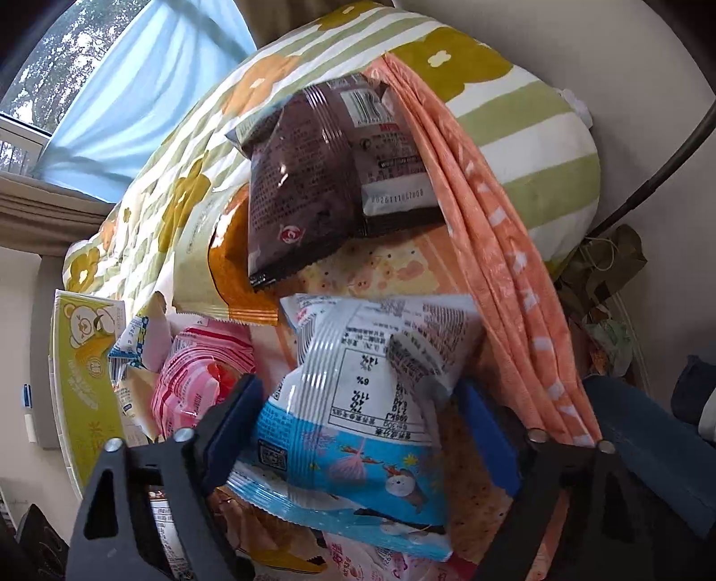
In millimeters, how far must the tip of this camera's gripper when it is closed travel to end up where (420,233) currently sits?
88

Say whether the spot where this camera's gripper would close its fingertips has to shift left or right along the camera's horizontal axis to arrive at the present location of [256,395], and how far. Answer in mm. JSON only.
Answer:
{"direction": "left", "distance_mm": 40}

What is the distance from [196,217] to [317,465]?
0.545 ft

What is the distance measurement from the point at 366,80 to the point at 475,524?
0.259m

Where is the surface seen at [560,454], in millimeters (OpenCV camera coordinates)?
(58, 43, 54)

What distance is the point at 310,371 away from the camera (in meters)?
0.088

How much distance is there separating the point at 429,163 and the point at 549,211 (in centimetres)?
29.6

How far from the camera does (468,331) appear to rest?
0.104 metres

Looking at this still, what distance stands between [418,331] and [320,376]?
1.47 inches

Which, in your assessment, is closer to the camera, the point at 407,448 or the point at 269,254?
the point at 407,448

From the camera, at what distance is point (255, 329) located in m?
0.191

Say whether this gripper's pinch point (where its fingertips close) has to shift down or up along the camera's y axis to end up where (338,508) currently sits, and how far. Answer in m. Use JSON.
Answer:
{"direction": "down", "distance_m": 0.038}

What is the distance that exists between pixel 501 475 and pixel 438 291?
9.9 centimetres

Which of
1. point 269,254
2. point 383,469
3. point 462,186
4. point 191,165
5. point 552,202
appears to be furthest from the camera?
point 191,165

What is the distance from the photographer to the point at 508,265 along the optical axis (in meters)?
0.090

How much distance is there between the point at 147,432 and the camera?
13.7cm

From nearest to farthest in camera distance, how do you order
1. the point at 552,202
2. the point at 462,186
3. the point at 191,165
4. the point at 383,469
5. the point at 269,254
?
the point at 383,469 → the point at 462,186 → the point at 269,254 → the point at 552,202 → the point at 191,165

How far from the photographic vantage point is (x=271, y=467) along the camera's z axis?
0.085m

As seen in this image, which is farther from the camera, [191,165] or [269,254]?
[191,165]

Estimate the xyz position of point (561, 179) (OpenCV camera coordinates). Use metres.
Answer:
(0.282, -0.175, 0.274)

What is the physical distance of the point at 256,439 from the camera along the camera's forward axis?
0.286 feet

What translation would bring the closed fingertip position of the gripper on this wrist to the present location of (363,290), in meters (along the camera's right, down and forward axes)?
(0.002, -0.045, 0.032)

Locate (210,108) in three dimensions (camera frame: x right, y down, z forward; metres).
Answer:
(-0.495, -0.660, 0.641)

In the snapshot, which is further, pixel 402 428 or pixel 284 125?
pixel 284 125

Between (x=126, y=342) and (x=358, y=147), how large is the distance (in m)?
0.210

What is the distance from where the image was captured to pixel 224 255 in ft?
0.463

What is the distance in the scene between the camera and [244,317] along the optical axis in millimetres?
158
